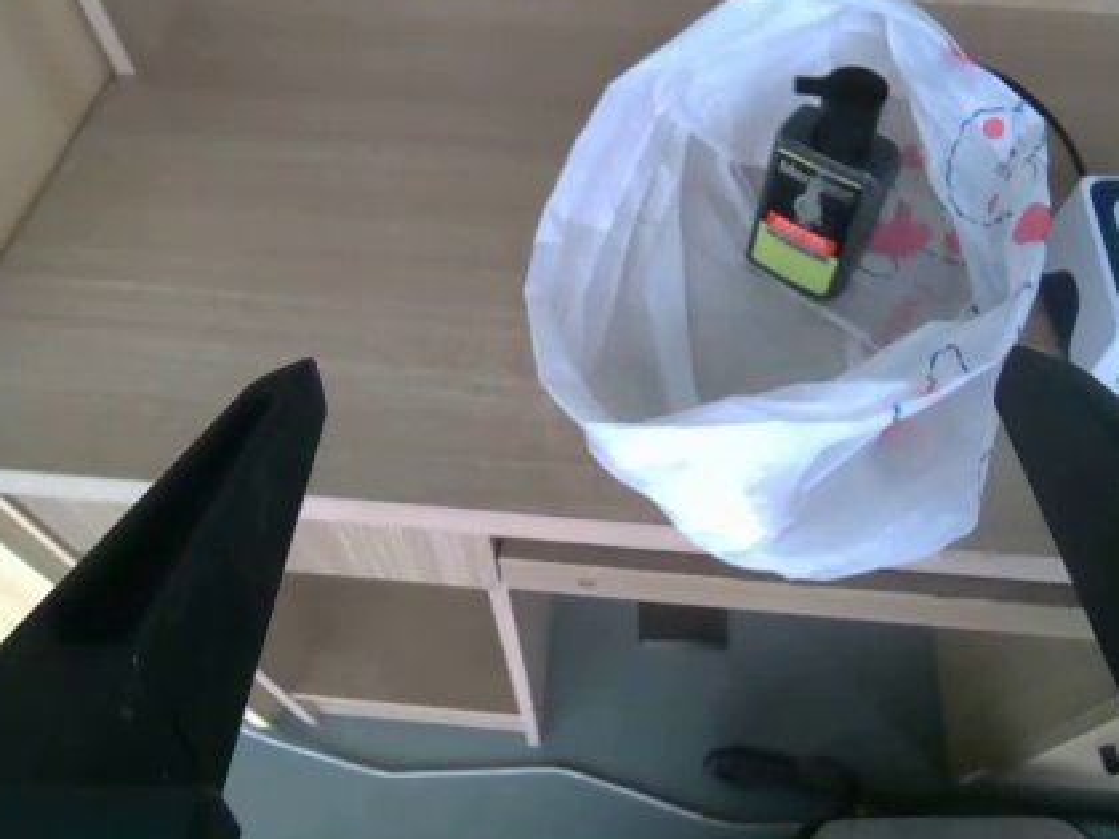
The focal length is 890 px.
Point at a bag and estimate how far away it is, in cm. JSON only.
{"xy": [792, 432], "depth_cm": 37.1}
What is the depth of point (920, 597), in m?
0.519
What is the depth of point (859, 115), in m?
0.417
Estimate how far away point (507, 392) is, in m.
0.475
